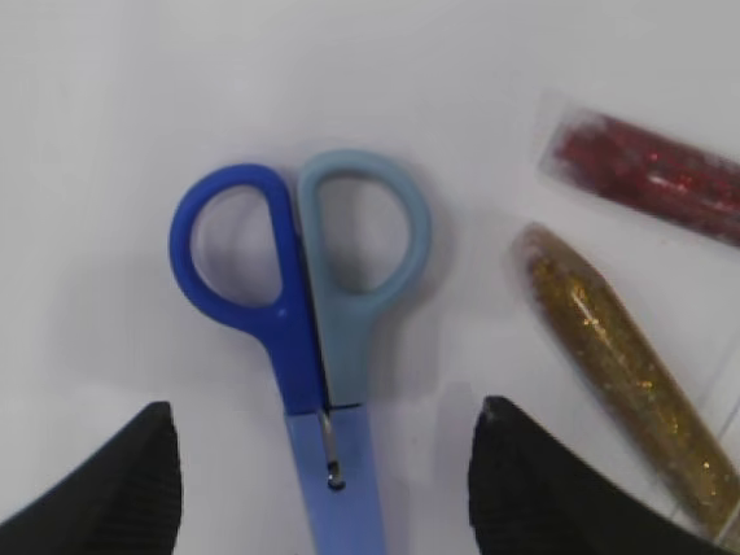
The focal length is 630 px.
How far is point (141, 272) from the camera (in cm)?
14.1
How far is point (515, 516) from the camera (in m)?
0.097
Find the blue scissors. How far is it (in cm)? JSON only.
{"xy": [306, 335], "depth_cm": 13.5}
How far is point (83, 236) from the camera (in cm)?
14.0
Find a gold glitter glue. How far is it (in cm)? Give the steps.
Pixel: (624, 374)
Opposite edges: (606, 409), (665, 368)
Apparent span = √((665 - 606)² + (409 - 368)²) = 72 px
Real span ≈ 1.4 cm
Depth = focal length × real span / apparent span = 630 × 1.4 / 72 = 12.2 cm
